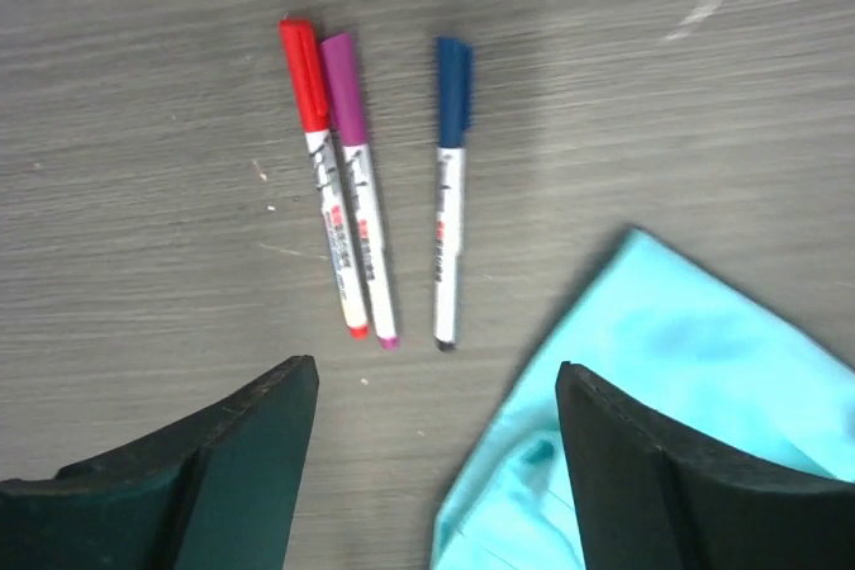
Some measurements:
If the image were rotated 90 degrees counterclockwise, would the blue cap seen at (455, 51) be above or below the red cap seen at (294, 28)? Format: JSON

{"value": "above"}

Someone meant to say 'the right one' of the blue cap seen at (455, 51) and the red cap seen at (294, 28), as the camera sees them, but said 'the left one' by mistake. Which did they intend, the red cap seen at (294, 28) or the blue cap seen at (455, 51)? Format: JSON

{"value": "the blue cap"}

